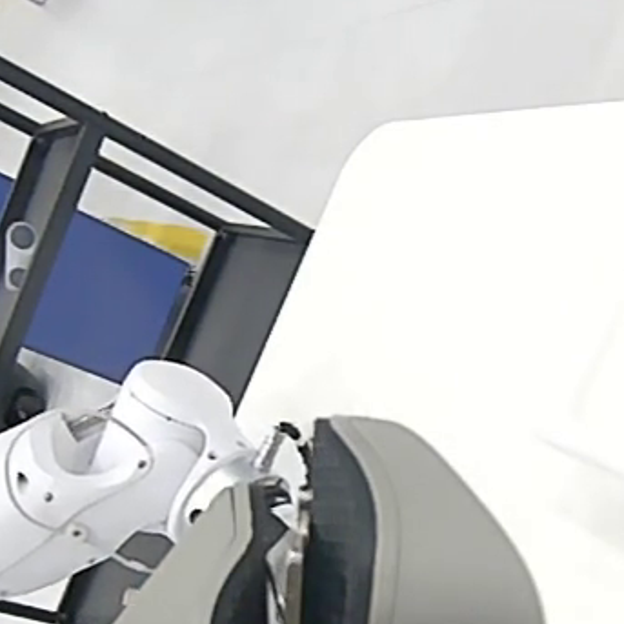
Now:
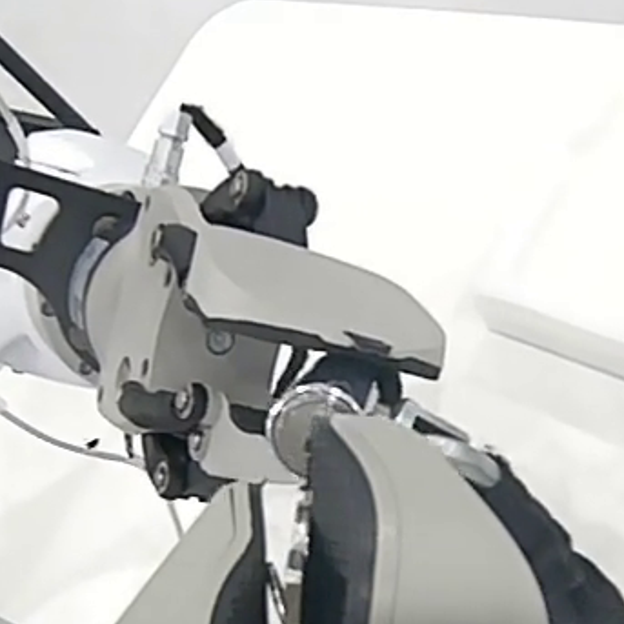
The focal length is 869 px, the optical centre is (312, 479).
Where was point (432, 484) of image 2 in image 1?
moved
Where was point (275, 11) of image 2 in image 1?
[404, 134]
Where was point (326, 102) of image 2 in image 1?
[443, 223]
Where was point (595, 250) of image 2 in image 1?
out of view
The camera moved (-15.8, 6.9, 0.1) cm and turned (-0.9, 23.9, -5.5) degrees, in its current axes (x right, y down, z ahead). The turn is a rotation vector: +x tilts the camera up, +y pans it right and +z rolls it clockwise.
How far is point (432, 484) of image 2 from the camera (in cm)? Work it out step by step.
Same point in image 1: it moved, so can't triangulate
Estimated depth: about 11.3 cm
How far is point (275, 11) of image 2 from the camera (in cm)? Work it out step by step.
Same point in image 1: (404, 134)
Lens distortion: too large to triangulate
Estimated depth: about 67.1 cm
